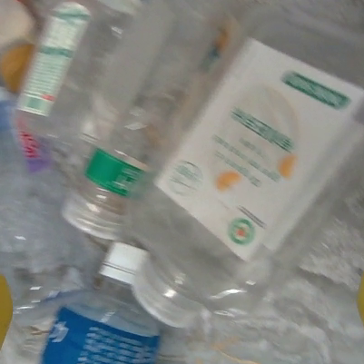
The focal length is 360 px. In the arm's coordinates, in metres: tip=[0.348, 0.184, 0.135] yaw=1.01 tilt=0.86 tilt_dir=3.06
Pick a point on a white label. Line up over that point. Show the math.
White label: at (270, 143)
Where the gripper would land: (261, 277)
Offset right in the image ≈ 0.011 m
Offset up in the image ≈ 0.056 m
Image right, in the arm's axes = (cos(yaw), sin(yaw)) = (cos(1.01), sin(1.01)) = (0.532, 0.847)
Image up, in the arm's axes = (-sin(yaw), cos(yaw)) = (-0.847, 0.532)
Move = offset right * image right + offset up * image up = 0.011 * (0.532, 0.847) + 0.056 * (-0.847, 0.532) = (-0.042, 0.039) m
Goal = tip + move = (0.348, 0.184) + (-0.042, 0.039) = (0.306, 0.223) m
Distance to move = sqrt((-0.042)^2 + 0.039^2) = 0.057 m
Lined up before the move (within 0.02 m)? 0.057 >= 0.02, so no
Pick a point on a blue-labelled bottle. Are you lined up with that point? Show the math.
Blue-labelled bottle: at (103, 338)
Where the gripper would land: (261, 277)
Offset right in the image ≈ -0.081 m
Offset up in the image ≈ -0.029 m
Image right, in the arm's axes = (cos(yaw), sin(yaw)) = (cos(1.01), sin(1.01)) = (0.532, 0.847)
Image up, in the arm's axes = (-sin(yaw), cos(yaw)) = (-0.847, 0.532)
Move = offset right * image right + offset up * image up = -0.081 * (0.532, 0.847) + (-0.029) * (-0.847, 0.532) = (-0.019, -0.084) m
Goal = tip + move = (0.348, 0.184) + (-0.019, -0.084) = (0.329, 0.100) m
Distance to move = sqrt((-0.019)^2 + (-0.084)^2) = 0.086 m
Lined up (within 0.02 m)? 0.086 >= 0.02, so no
